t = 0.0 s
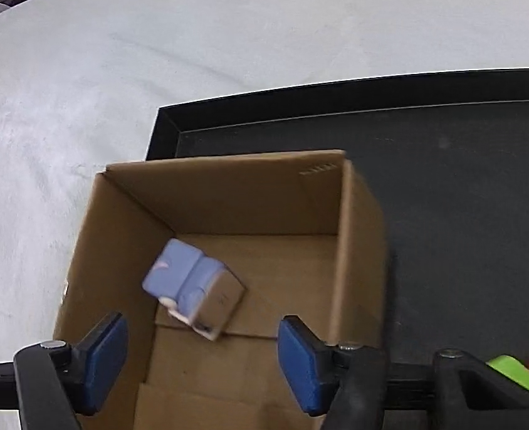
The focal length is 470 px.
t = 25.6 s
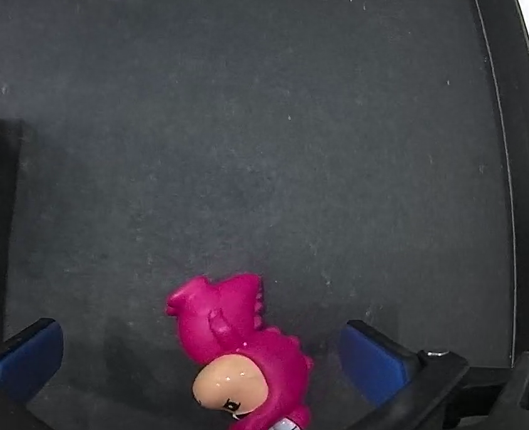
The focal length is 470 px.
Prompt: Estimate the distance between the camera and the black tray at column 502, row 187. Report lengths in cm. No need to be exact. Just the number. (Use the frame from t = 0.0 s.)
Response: 28

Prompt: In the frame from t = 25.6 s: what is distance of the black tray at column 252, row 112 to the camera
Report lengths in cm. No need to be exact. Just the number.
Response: 19

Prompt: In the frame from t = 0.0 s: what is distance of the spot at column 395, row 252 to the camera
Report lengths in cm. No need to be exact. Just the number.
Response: 29

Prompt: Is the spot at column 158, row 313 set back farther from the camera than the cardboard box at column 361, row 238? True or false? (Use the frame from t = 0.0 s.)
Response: True.

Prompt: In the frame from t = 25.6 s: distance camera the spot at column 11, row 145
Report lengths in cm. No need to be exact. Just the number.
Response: 19

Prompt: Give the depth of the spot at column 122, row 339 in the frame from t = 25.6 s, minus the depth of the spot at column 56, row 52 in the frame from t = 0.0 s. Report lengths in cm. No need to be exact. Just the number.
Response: -35

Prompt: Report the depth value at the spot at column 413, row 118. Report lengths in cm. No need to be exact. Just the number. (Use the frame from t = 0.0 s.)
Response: 32

